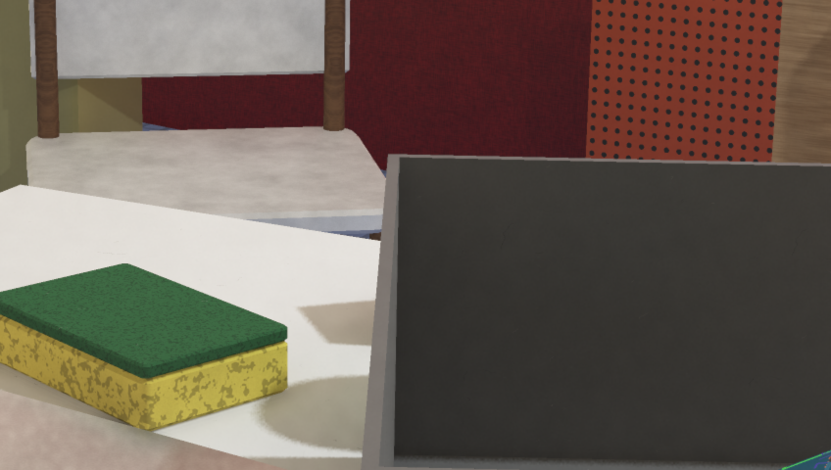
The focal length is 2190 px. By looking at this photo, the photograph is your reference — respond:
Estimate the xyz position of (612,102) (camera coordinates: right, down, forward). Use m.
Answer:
(0.343, -0.230, 3.798)

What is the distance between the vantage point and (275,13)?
2.90 metres

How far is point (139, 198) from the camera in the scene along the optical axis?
8.555ft

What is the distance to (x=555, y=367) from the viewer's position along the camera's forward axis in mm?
822

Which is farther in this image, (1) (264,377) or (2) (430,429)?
(1) (264,377)

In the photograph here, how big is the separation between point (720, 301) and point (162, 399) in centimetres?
22.0

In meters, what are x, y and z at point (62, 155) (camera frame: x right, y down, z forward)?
(-0.451, -0.102, 2.793)

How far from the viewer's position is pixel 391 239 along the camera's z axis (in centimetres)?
70.0

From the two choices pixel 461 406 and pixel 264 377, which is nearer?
pixel 461 406

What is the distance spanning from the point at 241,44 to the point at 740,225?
2.14m

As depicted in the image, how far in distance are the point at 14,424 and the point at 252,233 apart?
30.6cm

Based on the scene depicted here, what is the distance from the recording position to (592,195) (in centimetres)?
80.3

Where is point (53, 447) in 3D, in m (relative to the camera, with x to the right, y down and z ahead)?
(-0.134, 0.079, 0.809)

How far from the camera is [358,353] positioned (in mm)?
949

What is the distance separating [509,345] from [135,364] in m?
0.15

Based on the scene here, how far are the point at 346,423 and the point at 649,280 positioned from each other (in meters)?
0.14

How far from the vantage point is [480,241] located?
0.81 meters

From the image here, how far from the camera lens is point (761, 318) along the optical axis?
816mm

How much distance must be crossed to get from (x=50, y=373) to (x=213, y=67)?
202.5cm

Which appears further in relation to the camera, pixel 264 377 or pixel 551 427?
pixel 264 377

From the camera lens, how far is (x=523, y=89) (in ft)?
14.08
